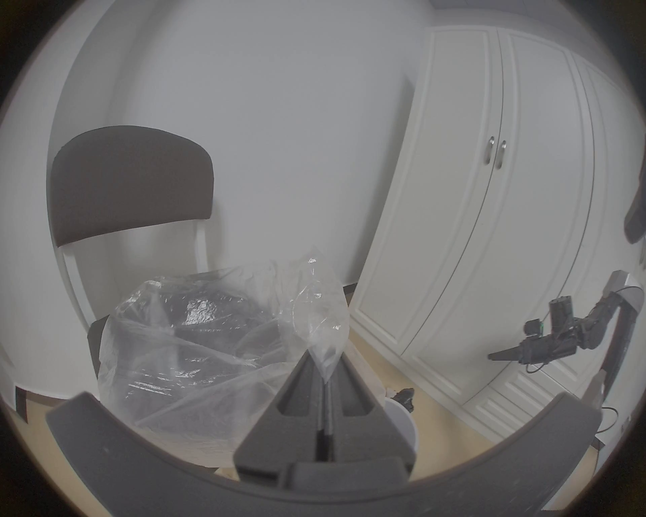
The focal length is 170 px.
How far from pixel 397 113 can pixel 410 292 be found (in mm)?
995

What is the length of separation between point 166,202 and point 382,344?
1.051 m

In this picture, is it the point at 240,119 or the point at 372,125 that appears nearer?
the point at 240,119

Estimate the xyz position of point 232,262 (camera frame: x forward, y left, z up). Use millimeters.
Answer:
(650, 360, -15)

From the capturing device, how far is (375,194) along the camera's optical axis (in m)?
0.989

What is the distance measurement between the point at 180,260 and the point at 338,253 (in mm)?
794

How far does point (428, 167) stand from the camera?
593 millimetres

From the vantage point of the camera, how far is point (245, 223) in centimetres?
61.9

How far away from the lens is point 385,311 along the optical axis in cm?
81.7

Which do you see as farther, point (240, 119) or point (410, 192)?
point (410, 192)

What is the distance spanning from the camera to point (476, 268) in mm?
502

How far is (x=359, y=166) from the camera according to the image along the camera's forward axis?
81.4 centimetres

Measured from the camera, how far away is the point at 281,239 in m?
0.753

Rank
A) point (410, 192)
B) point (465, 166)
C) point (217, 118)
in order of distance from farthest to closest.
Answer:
point (410, 192) → point (465, 166) → point (217, 118)

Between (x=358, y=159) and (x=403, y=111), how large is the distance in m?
0.498

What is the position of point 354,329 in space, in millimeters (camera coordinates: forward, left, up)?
(1000, -193, -430)

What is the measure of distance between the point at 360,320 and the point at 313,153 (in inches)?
34.49

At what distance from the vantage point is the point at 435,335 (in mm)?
625

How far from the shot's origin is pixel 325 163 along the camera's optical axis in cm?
70.0

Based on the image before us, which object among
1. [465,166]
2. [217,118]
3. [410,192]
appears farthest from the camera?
[410,192]

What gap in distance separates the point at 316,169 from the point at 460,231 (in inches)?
24.65

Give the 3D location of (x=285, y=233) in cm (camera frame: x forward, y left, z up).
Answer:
(74.9, 16.1, 10.9)

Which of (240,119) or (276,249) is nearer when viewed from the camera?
(240,119)
